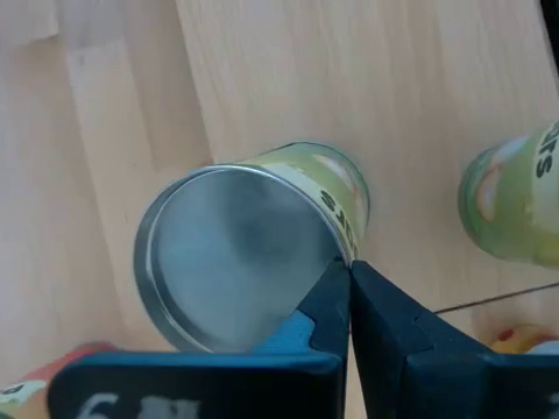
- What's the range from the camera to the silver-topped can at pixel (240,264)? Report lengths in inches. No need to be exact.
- 5 inches
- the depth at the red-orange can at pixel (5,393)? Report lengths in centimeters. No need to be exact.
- 20 centimeters
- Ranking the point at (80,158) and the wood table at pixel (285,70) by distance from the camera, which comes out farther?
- the point at (80,158)
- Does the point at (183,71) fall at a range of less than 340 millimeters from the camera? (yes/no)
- yes
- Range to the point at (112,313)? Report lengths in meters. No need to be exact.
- 0.27 meters
